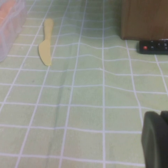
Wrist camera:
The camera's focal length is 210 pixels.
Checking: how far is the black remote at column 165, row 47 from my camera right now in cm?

40.0 cm.

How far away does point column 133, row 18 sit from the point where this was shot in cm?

40.3 cm.

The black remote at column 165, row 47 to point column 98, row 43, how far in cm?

12.7 cm.

